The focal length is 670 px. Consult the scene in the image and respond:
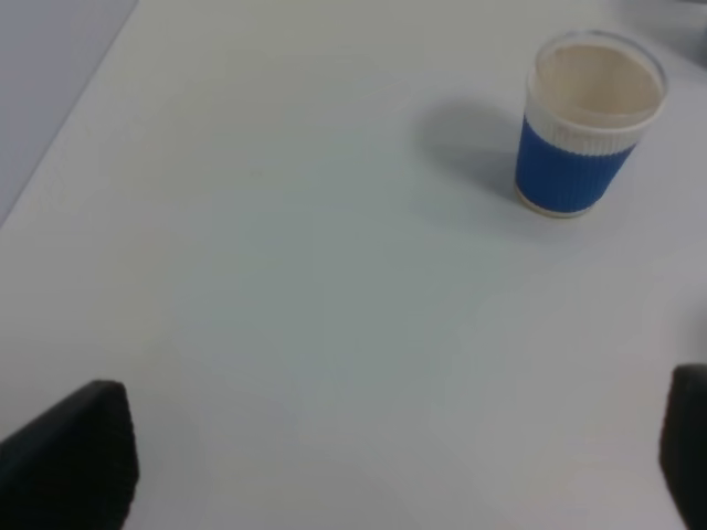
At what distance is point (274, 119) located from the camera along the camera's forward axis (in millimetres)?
477

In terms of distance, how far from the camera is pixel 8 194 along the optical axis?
0.432m

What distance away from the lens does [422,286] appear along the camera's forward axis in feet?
1.314

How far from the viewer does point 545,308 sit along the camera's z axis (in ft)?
1.285

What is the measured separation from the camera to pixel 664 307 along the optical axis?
0.391 metres

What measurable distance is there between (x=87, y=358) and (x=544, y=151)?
10.83 inches

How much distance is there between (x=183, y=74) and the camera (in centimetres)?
50.5

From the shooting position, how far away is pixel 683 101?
18.90 inches

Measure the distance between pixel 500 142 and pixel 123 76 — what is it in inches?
11.13

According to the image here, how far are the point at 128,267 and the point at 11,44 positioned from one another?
0.512ft

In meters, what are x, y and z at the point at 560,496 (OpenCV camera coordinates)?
(0.097, 0.110, 0.327)

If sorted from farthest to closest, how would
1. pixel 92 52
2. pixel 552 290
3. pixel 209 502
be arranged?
pixel 92 52 > pixel 552 290 > pixel 209 502

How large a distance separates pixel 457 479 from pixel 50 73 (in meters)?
0.370

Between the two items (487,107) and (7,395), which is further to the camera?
(487,107)

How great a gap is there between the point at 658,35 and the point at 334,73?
250mm

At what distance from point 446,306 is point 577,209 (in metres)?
0.105

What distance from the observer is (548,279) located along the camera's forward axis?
0.403 m

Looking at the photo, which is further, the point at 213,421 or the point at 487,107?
the point at 487,107

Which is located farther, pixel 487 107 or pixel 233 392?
pixel 487 107

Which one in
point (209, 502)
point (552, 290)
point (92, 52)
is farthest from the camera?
point (92, 52)

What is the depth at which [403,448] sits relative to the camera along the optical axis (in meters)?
0.339

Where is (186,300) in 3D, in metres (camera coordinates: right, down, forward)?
(-0.101, 0.018, 0.391)

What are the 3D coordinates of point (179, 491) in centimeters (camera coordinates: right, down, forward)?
(-8.6, 10.6, 32.1)
